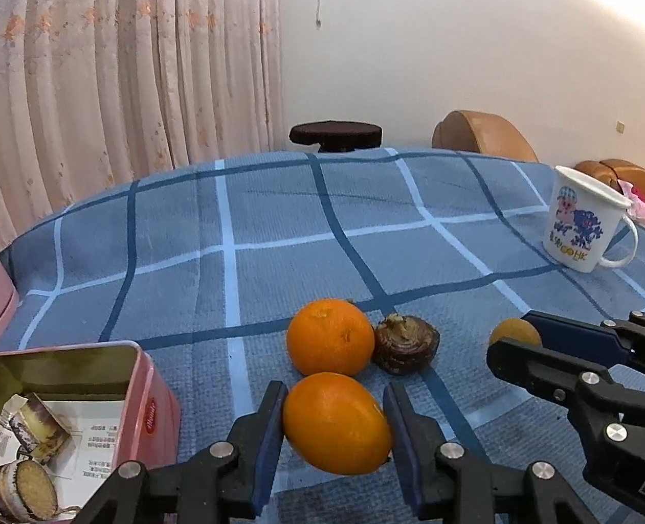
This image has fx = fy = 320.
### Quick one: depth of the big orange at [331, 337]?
15.1 cm

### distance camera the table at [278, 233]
30.1 cm

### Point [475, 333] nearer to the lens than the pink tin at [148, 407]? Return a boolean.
false

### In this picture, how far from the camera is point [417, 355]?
15.8 cm

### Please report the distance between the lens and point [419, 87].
209.1 cm

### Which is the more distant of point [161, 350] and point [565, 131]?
point [565, 131]

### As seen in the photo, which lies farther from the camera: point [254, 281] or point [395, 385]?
point [254, 281]

